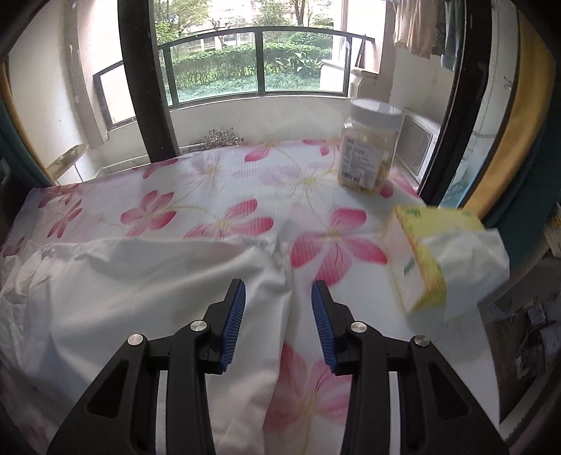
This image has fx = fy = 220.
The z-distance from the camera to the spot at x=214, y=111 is 1.5 m.
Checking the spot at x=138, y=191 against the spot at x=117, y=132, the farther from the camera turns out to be the spot at x=117, y=132.
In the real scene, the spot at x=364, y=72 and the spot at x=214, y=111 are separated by 1.2 m, point to point.
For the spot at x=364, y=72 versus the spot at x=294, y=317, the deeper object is the spot at x=364, y=72.
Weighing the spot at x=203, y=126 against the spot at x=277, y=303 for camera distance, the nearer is the spot at x=277, y=303.
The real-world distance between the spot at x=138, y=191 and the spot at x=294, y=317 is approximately 0.3 m.
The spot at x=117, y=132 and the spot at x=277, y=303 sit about 2.2 m from each other.
